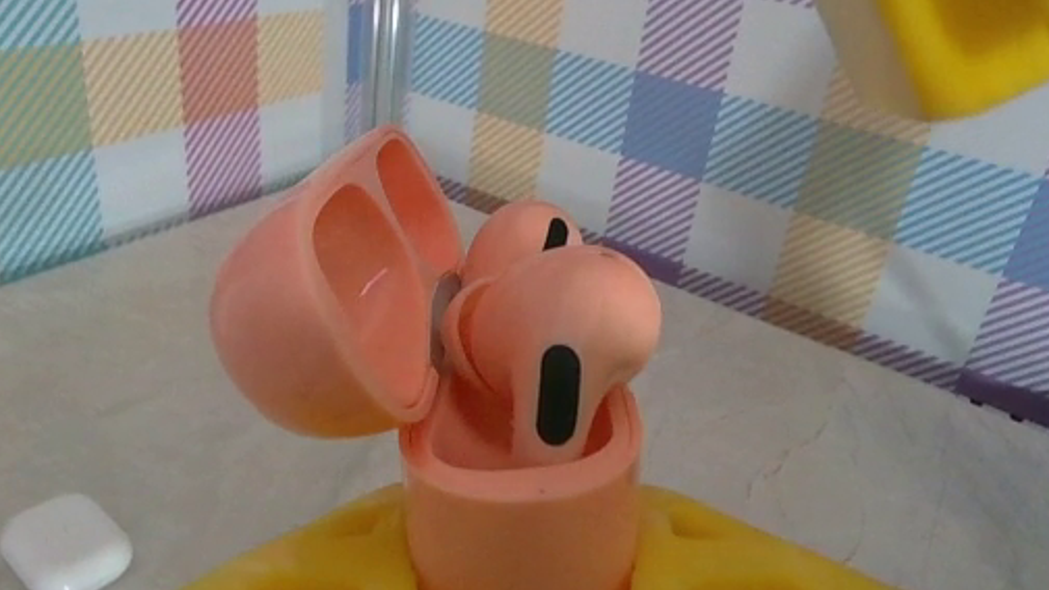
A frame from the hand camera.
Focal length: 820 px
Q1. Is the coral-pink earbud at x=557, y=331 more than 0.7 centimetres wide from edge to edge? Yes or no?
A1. Yes.

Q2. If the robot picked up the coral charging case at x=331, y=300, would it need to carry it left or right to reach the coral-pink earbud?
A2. Right.

